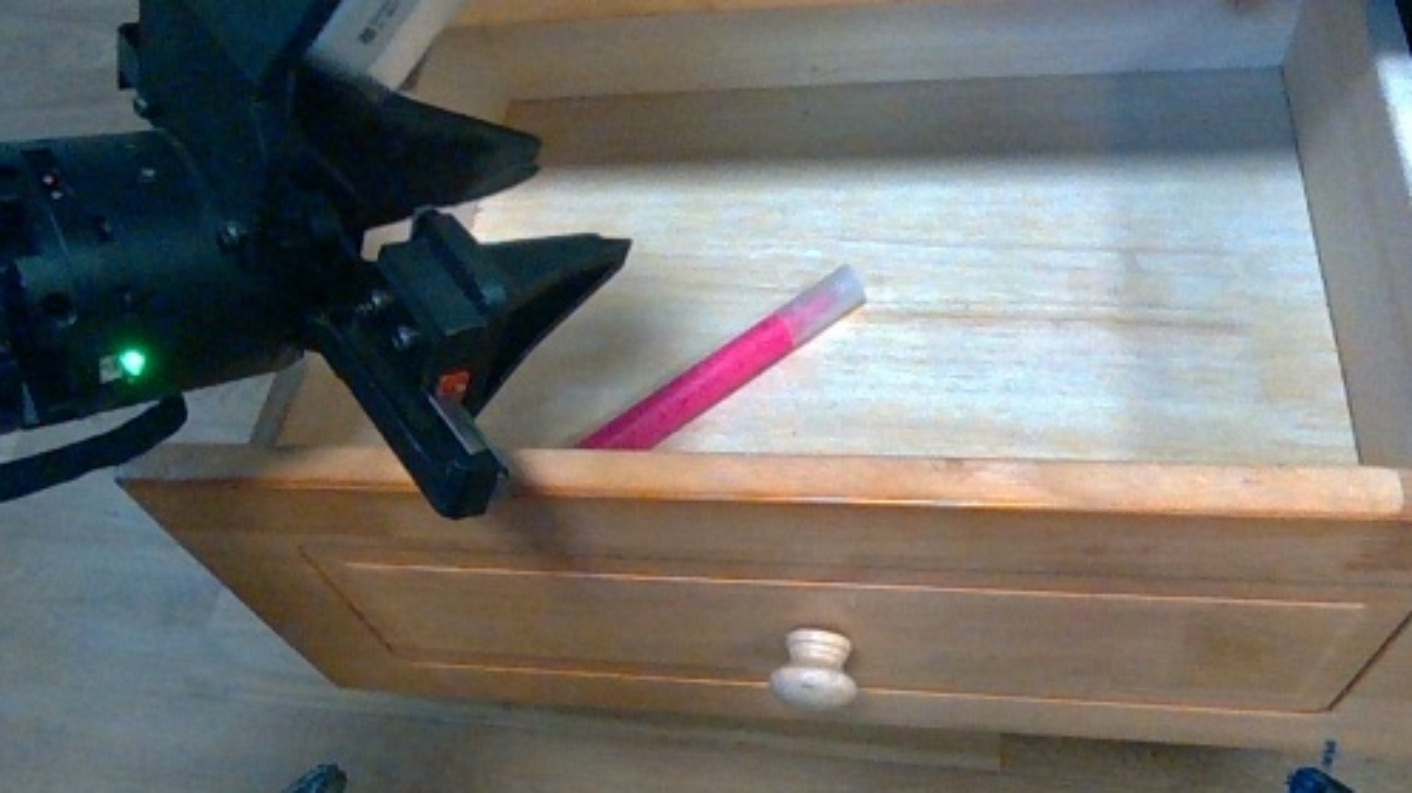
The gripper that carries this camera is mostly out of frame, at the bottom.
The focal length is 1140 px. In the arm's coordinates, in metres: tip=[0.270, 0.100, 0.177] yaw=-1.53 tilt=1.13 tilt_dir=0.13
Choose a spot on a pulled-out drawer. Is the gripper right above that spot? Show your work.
Pulled-out drawer: at (921, 609)
Spot straight below the gripper: below the image
Gap right in the image: about 0.022 m
Gap up in the image: about 0.116 m
Image right, in the arm's axes = (cos(yaw), sin(yaw)) = (cos(-1.53), sin(-1.53)) = (0.041, -0.999)
Image up, in the arm's axes = (-sin(yaw), cos(yaw)) = (0.999, 0.041)
Move = gap right * image right + gap up * image up = 0.022 * (0.041, -0.999) + 0.116 * (0.999, 0.041) = (0.117, -0.017) m
New position = tip + move = (0.270, 0.100) + (0.117, -0.017) = (0.387, 0.083) m
Length of the move = sqrt(0.117^2 + (-0.017)^2) = 0.118 m
Lined up (within 0.02 m)? 0.118 >= 0.02, so no
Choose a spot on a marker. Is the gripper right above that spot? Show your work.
Marker: at (725, 370)
Spot straight below the gripper: below the image
Gap right in the image: about -0.035 m
Gap up in the image: about 0.239 m
Image right, in the arm's axes = (cos(yaw), sin(yaw)) = (cos(-1.53), sin(-1.53)) = (0.041, -0.999)
Image up, in the arm's axes = (-sin(yaw), cos(yaw)) = (0.999, 0.041)
Move = gap right * image right + gap up * image up = -0.035 * (0.041, -0.999) + 0.239 * (0.999, 0.041) = (0.237, 0.045) m
New position = tip + move = (0.270, 0.100) + (0.237, 0.045) = (0.507, 0.145) m
Length of the move = sqrt(0.237^2 + 0.045^2) = 0.241 m
Lined up (within 0.02 m)? 0.241 >= 0.02, so no
